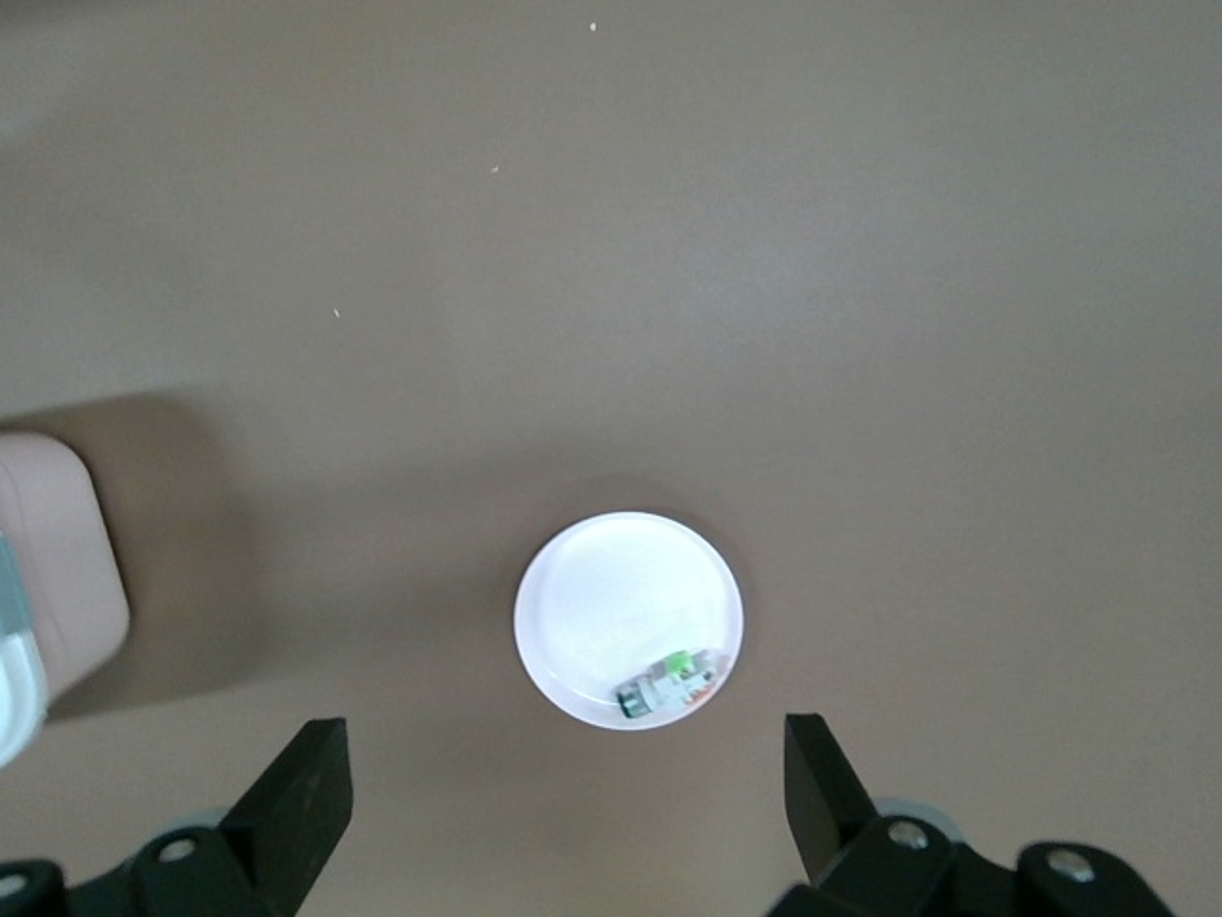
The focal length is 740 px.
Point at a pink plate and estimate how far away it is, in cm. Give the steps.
Location: (594, 604)
Edge pixels: (514, 621), (743, 621)
Size in pixels = 743 − 514 = 229 px
True size ≈ 18.7 cm
Distance = focal length × true size ÷ size in pixels = 740 × 18.7 ÷ 229 = 60.4 cm
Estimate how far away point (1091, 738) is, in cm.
63.0
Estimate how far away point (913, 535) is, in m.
0.605
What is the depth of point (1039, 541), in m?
0.606
